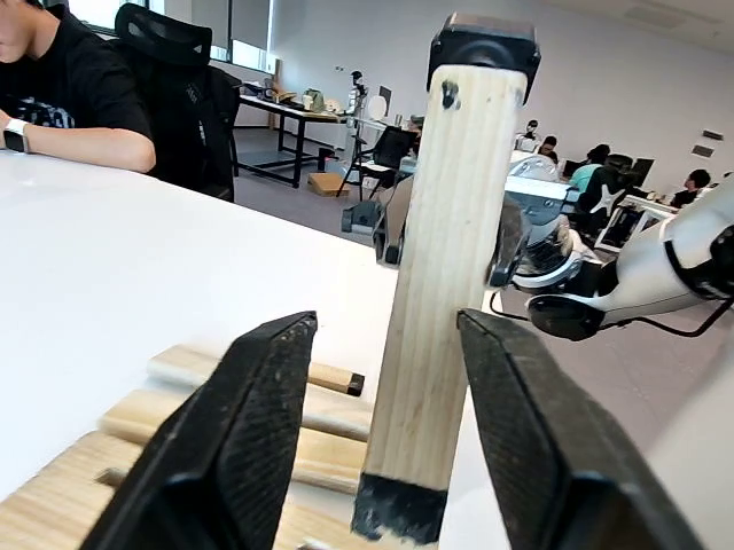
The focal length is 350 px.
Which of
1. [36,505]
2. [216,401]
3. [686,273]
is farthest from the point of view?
[686,273]

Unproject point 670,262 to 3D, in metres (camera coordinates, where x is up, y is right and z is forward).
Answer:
(0.028, 0.241, 0.286)

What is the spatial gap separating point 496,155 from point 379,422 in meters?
0.095

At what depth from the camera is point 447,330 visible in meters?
0.110

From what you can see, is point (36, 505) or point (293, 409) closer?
point (293, 409)

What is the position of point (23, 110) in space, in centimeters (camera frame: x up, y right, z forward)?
(43.6, -82.9, 79.5)

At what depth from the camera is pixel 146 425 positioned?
0.797 ft

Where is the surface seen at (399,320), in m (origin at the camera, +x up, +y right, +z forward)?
(-0.008, 0.007, 0.113)

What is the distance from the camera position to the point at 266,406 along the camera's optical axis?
6.7cm

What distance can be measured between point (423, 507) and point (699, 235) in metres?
0.307

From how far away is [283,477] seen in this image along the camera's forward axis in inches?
2.97

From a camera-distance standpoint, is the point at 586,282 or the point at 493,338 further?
the point at 586,282

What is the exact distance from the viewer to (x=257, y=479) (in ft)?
0.206

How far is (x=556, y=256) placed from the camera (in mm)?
317

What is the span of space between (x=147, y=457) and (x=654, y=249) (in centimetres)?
37.0

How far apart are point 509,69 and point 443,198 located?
0.220 feet

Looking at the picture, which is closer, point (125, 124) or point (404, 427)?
point (404, 427)

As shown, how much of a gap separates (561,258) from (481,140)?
24.8cm

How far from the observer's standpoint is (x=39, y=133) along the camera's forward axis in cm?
69.0

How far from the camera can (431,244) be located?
11.1 centimetres

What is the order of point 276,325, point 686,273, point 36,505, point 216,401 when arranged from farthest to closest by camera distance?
point 686,273 > point 36,505 > point 276,325 > point 216,401

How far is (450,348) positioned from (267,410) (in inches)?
2.45

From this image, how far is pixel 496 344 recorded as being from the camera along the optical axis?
74 millimetres
